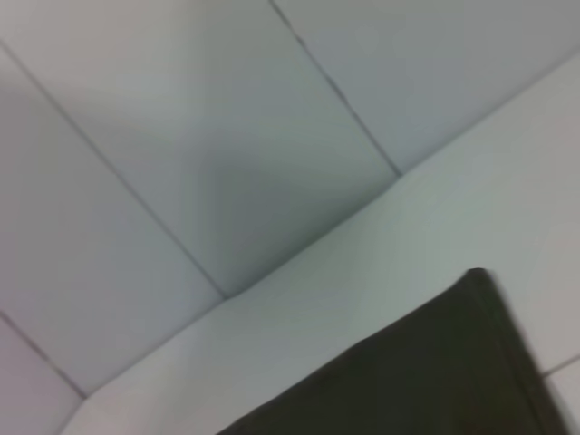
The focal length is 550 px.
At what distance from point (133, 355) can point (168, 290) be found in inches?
7.19

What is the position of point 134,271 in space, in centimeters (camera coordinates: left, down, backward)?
(29.4, 9.6, -100.8)

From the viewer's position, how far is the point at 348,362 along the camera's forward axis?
1.647 ft

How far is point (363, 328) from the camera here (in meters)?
0.554

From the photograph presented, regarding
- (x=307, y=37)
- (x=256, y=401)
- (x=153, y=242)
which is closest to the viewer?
(x=256, y=401)

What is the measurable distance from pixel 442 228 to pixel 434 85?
28.7 cm

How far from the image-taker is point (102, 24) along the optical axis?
0.838 m

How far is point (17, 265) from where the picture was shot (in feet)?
3.434

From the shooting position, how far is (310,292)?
2.482 feet

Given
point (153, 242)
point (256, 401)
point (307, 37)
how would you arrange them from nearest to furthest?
point (256, 401), point (307, 37), point (153, 242)

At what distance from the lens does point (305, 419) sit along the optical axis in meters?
0.478

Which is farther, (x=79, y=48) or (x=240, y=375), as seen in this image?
(x=79, y=48)

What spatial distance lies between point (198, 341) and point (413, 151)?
0.478 meters

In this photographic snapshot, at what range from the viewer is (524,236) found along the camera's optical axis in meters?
0.494

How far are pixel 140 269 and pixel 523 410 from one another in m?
0.796

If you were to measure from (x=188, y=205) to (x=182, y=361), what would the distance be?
0.855 ft

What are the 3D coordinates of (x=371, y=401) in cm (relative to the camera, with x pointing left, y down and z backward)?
(-5.9, 14.3, -42.9)

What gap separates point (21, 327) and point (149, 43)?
2.097 feet

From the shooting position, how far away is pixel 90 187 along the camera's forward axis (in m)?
0.943

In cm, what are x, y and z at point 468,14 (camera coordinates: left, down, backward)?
(-24.3, -28.7, -77.9)

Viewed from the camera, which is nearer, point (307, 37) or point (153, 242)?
point (307, 37)

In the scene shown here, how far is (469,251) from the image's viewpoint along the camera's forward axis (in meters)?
0.537

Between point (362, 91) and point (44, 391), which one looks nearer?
point (362, 91)
